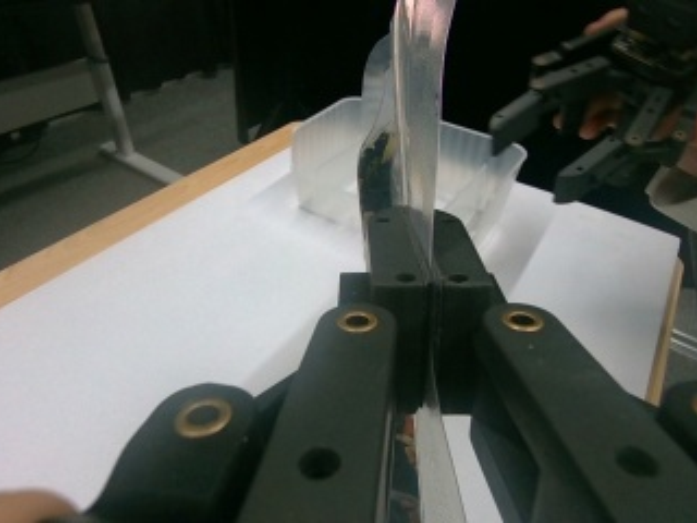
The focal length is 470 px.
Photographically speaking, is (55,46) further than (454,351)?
Yes

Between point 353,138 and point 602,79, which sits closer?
point 602,79

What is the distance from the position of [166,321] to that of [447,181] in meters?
0.35

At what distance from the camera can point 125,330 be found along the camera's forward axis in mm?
414

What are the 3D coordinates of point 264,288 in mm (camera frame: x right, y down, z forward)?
(-79, 26, 458)

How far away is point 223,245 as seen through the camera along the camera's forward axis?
0.51 m

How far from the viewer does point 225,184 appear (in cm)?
60.1

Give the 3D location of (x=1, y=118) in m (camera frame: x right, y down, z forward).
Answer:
(-1.084, -0.447, 1.544)

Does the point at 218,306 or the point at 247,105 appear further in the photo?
the point at 247,105

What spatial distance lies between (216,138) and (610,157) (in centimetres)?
205.5

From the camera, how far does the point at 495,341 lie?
2.75 inches

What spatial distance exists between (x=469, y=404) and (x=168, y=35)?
274.5cm

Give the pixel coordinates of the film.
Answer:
(410, 131)

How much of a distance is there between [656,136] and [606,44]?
0.08 metres

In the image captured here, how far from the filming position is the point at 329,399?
0.06 m

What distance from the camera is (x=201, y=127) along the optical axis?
7.189 ft

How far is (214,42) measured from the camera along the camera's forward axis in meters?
2.62

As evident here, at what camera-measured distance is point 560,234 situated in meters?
0.54
